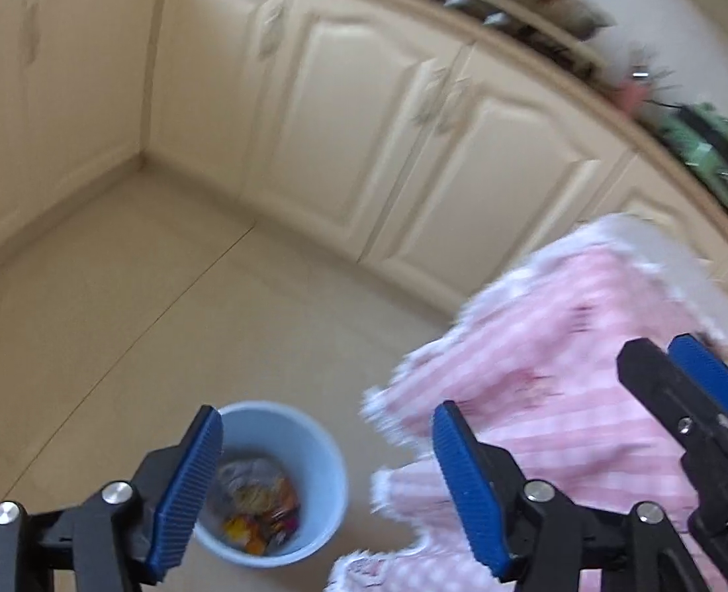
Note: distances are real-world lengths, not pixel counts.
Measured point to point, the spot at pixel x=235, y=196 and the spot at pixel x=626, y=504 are 1.188 meters apart.
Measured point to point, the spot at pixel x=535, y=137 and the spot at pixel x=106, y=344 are 1.051 meters apart.
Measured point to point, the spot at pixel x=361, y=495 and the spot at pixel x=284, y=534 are 0.208 meters apart.
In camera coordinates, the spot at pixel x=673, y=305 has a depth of 0.319 meters.
